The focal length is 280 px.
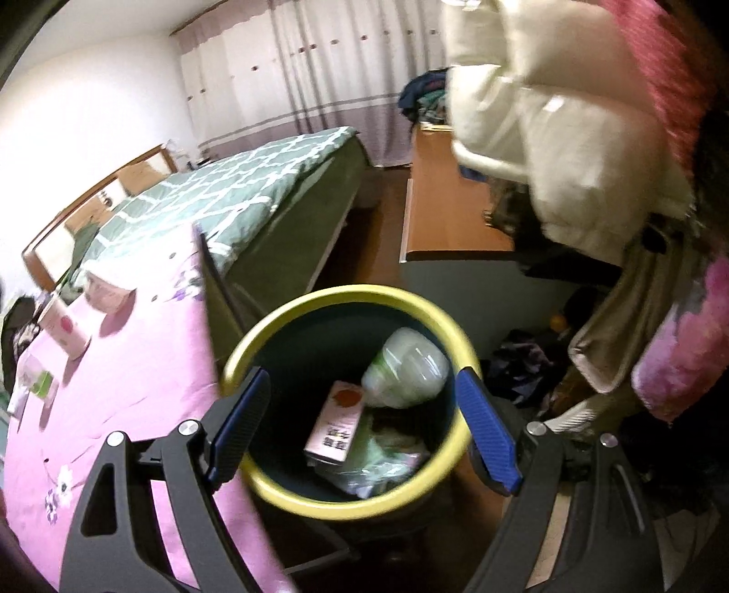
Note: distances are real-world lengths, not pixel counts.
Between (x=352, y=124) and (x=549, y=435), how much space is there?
115.18 inches

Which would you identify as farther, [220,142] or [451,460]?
[220,142]

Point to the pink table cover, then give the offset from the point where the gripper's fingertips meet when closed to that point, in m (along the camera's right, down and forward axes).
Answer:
[137,388], offset (-0.213, 0.047, 0.062)

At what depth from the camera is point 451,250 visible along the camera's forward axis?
538mm

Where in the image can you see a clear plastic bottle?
(408,370)

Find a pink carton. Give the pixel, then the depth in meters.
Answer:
[335, 422], 0.309 meters

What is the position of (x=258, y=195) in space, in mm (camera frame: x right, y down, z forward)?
(-386, -386, 947)

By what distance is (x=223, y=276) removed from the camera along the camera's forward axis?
0.67m

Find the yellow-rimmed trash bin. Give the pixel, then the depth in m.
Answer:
(292, 315), 0.304 m

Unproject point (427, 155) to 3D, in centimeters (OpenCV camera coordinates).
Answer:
(27.5, -59.9, 104.0)

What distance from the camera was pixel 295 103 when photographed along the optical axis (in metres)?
2.32

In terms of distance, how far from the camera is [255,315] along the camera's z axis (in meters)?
0.75

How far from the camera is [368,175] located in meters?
1.98

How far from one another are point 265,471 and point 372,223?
6.076 feet

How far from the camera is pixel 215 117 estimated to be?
7.991 feet

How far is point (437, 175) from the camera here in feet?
2.77

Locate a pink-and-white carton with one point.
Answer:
[64,329]

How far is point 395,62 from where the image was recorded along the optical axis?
74.51 inches

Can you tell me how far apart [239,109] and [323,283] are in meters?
2.48

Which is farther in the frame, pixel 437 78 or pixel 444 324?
pixel 437 78

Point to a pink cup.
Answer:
[107,292]

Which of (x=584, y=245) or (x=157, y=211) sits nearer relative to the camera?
(x=584, y=245)

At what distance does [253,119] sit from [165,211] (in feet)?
5.90
